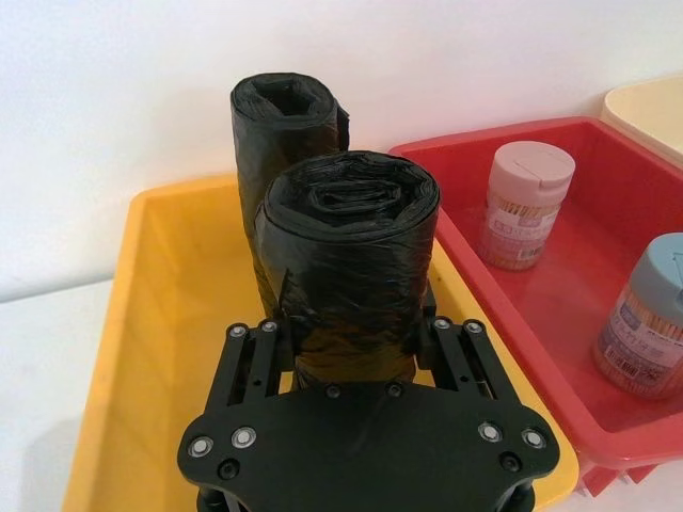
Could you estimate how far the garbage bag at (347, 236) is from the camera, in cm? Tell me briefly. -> The garbage bag at (347, 236) sits about 12.0 cm away.
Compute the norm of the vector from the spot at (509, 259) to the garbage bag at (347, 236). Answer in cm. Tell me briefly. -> ~23.8 cm
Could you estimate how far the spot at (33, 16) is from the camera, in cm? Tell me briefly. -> 22.0 cm, roughly.
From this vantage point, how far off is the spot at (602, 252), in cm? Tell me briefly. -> The spot at (602, 252) sits about 34.5 cm away.
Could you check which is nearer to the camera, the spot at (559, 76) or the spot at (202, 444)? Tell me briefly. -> Pretty sure it's the spot at (202, 444).
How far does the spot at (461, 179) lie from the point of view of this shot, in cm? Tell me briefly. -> The camera is 35.5 cm from the spot at (461, 179).
